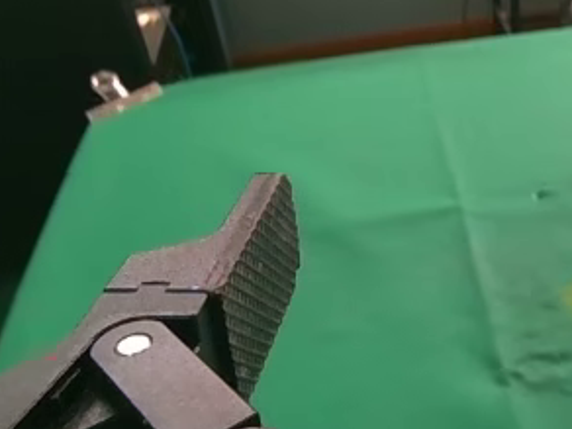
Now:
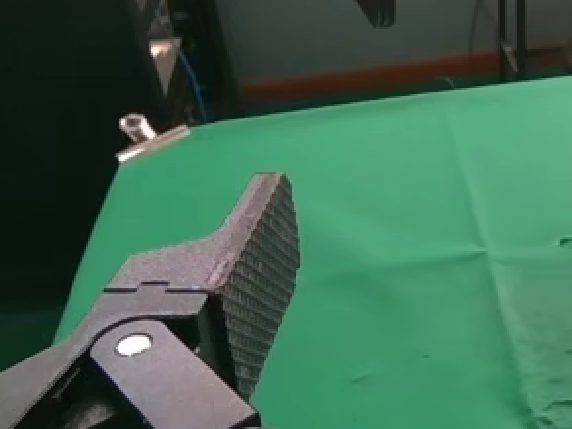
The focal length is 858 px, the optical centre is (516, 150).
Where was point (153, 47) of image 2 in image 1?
[141, 16]
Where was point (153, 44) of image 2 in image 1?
[140, 12]
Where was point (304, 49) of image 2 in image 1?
[296, 17]
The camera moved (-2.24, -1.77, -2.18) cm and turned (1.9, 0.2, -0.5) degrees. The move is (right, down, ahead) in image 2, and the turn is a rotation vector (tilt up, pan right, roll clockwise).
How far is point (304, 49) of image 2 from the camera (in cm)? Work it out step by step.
Same point in image 1: (296, 17)
Lens distortion: small
Corrected for the turn = (296, 17) rotated by (-1.9, -0.2, 0.5) degrees = (295, 44)
Shift in x = 295 − 304 = -9 px, too small to triangulate
Depth by eye ≈ 273.1 cm
